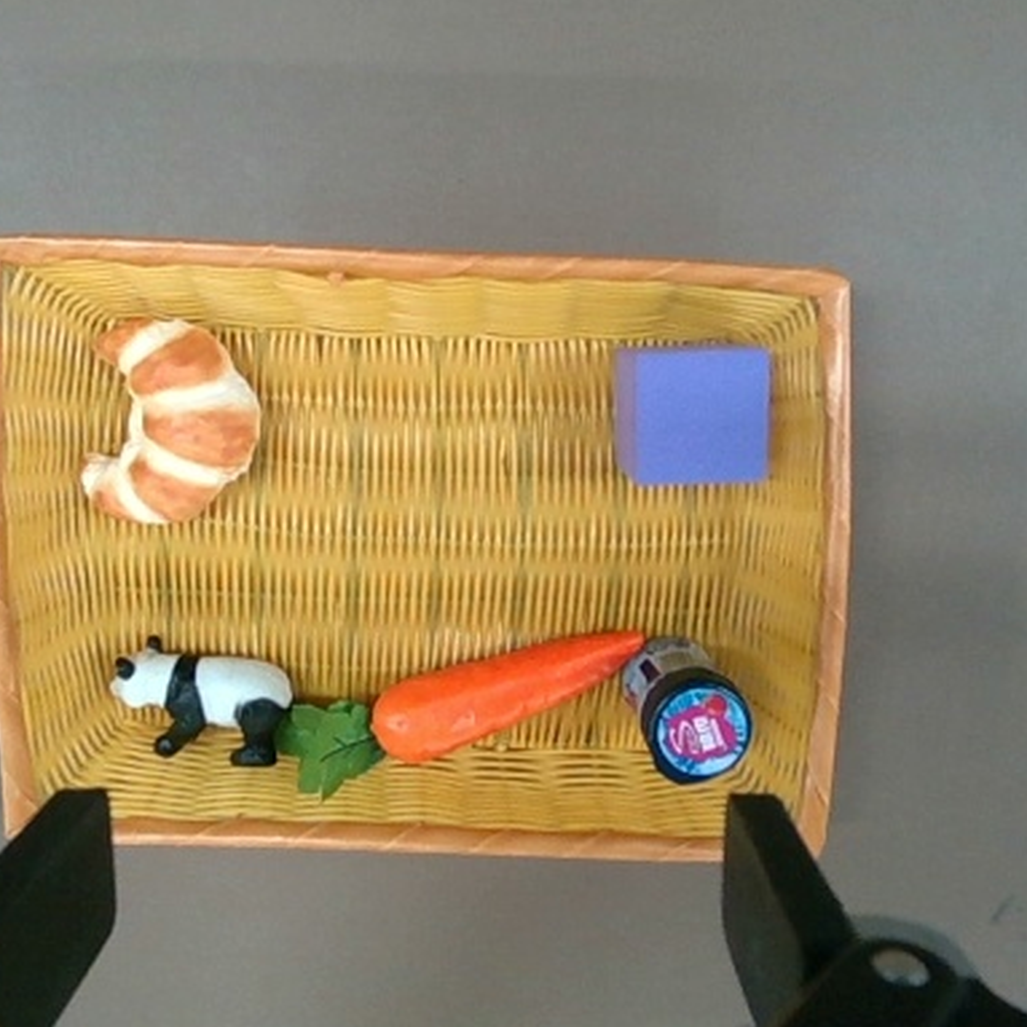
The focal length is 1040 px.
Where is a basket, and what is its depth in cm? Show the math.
Pixel: (435, 510)
Endpoints: (392, 847), (414, 255)
Apparent size = sqrt((414 - 392)^2 + (847 - 255)^2) = 592 px
Actual size: about 27.7 cm
Distance = focal length * actual size / apparent size = 1040 * 27.7 / 592 = 48.7 cm
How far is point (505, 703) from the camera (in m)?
0.52
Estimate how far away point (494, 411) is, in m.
0.53
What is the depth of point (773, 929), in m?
0.12
